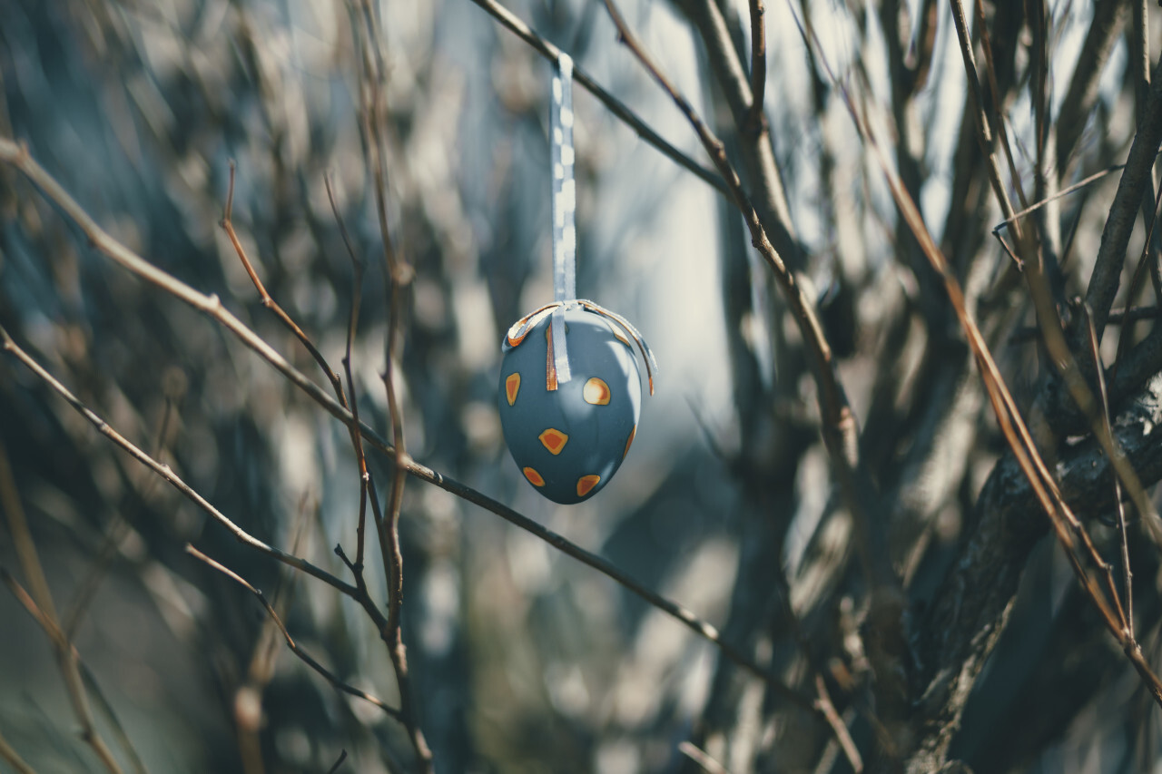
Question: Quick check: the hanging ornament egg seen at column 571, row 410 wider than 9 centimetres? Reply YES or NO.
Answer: NO.

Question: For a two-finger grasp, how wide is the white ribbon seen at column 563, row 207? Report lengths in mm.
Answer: Around 7 millimetres.

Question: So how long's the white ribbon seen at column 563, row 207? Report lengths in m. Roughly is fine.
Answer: Around 0.11 metres.

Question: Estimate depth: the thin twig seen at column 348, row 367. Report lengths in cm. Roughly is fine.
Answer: Around 22 centimetres.

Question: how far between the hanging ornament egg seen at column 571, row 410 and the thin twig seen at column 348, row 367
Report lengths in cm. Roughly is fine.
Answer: Around 8 centimetres.

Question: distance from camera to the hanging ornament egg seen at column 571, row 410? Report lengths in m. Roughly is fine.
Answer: Around 0.27 metres.

